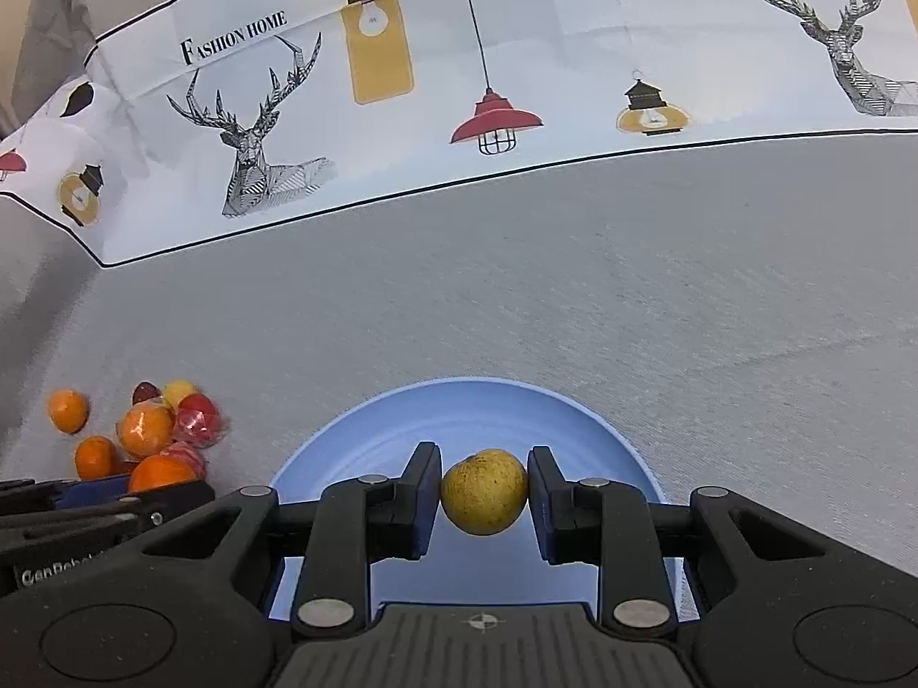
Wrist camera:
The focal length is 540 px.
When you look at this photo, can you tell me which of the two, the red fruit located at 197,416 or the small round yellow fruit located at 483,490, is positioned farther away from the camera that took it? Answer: The red fruit.
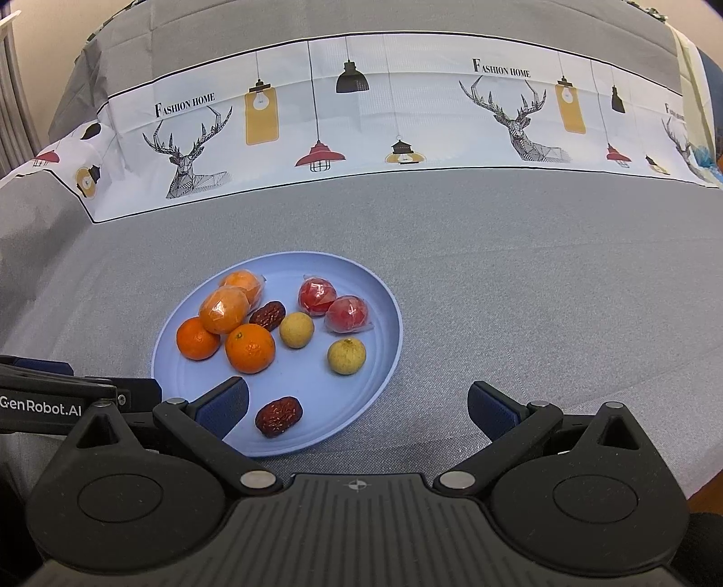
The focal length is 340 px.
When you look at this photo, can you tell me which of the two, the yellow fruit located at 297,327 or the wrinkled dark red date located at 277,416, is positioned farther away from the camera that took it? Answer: The yellow fruit.
